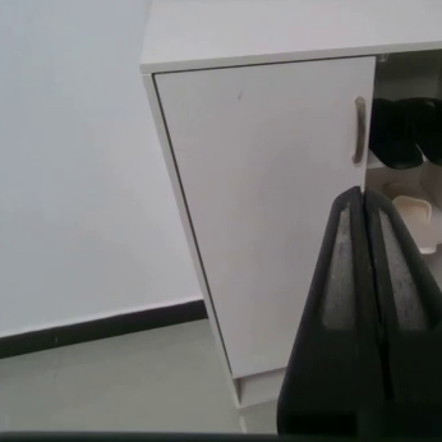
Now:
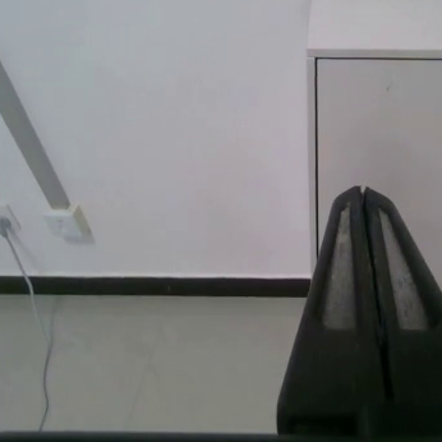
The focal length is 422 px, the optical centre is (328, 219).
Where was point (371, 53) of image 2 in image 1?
[210, 61]
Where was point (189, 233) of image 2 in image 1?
[68, 274]
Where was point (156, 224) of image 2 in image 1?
[25, 271]
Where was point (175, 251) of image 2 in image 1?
[56, 297]
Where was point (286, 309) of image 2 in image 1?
[192, 335]
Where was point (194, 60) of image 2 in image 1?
[31, 84]
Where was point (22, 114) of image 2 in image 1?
out of view
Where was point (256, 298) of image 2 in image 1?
[161, 329]
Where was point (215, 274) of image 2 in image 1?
[109, 313]
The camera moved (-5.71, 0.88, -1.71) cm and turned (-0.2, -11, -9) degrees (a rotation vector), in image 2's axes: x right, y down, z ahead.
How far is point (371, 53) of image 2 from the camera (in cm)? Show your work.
Same point in image 1: (210, 61)
Lens distortion: small
Without the rotation = (210, 61) rotated by (0.2, 11, 9) degrees = (319, 54)
Parallax in x = 319 − 371 = -52 px
Pixels from centre = 319 − 328 = -9 px
Depth = (focal length × move right − pixels from centre × move ahead) / parallax = (422 × (-5.71) − (-9) × (-1.71)) / (-52) = (-2409.62 − 15.39) / (-52) = -2425.01 / (-52) = 46.6 cm
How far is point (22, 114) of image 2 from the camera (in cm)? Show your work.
Same point in image 1: out of view, so can't triangulate
Depth ≈ 81.4 cm
